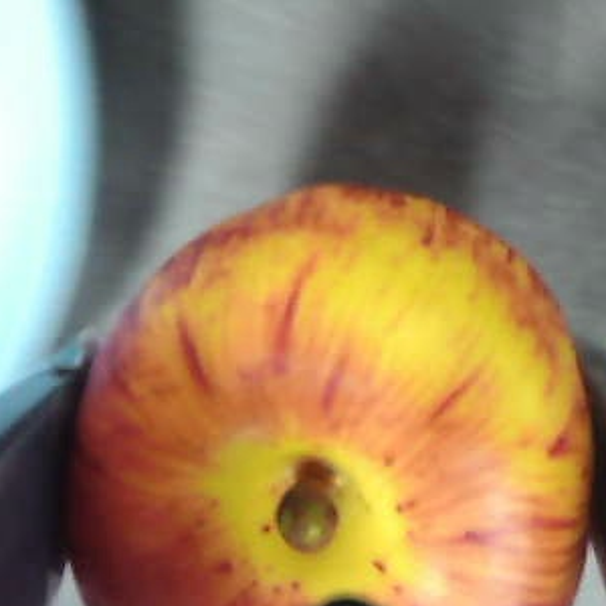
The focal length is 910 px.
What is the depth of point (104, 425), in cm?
10.5
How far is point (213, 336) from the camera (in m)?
0.10
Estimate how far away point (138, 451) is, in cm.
10.2
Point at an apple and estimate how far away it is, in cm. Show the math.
Pixel: (332, 409)
Opposite edges: (75, 431), (588, 431)
Size in pixels = 588 - 75 = 513 px
Actual size ~ 6.0 cm
Distance = focal length * actual size / size in pixels = 910 * 6.0 / 513 = 10.6 cm
